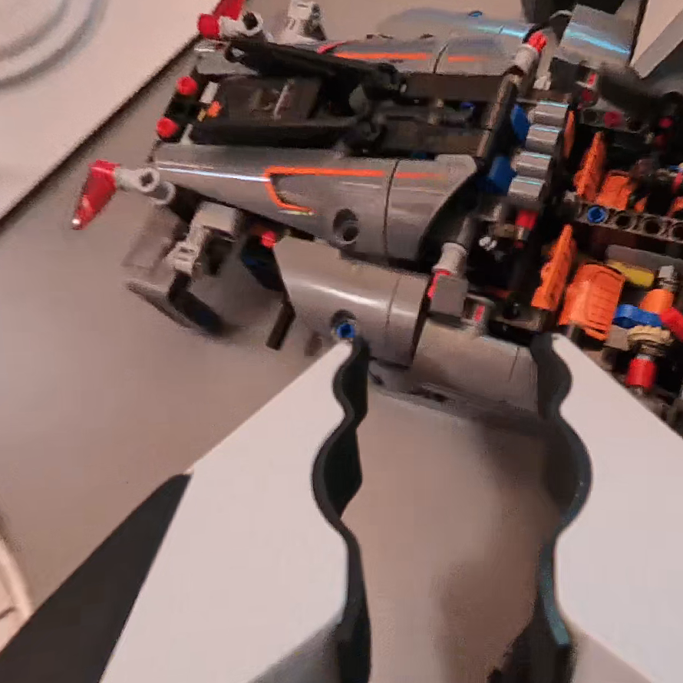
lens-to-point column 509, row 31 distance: 7.4 inches
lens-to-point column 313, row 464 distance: 3.7 inches
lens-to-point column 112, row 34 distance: 12.1 inches
